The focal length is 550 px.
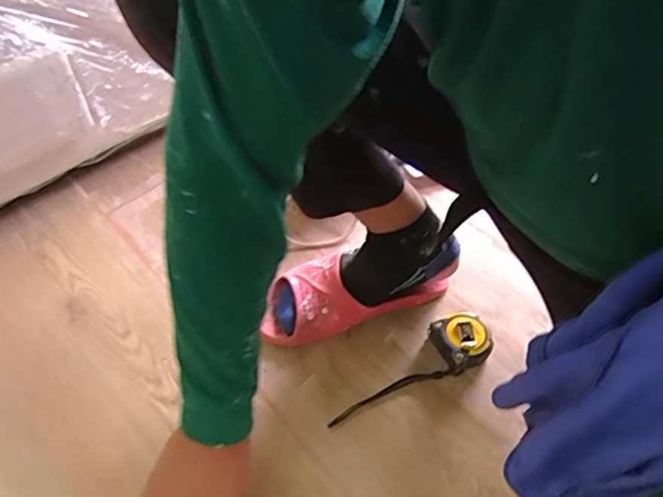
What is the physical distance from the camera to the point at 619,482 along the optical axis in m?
0.30

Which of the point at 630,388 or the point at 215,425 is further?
the point at 215,425

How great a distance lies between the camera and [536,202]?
35.3 centimetres

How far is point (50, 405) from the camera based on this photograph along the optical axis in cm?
68.6

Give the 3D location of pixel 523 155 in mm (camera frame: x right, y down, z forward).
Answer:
(104, -51, 300)

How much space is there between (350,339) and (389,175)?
23.1cm

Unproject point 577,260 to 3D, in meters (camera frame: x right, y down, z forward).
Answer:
(0.175, 0.009, 0.393)

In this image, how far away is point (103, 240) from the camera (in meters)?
0.86

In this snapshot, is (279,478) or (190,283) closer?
(190,283)

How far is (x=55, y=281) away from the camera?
2.627 feet

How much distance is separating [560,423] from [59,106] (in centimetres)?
76.7

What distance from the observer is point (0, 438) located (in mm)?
657

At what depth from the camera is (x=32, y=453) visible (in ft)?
2.11

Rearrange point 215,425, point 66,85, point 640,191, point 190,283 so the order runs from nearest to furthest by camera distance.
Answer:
1. point 640,191
2. point 190,283
3. point 215,425
4. point 66,85

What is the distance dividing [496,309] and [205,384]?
437mm

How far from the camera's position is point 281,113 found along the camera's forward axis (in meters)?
0.32

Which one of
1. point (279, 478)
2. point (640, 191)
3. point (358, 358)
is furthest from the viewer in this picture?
point (358, 358)

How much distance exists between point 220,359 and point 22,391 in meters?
0.40

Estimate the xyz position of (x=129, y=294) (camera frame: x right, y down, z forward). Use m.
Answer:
(-0.287, 0.066, 0.782)

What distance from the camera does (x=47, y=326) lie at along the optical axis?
754mm

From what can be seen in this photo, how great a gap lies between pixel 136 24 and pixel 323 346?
1.439 ft

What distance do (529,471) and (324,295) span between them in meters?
0.39
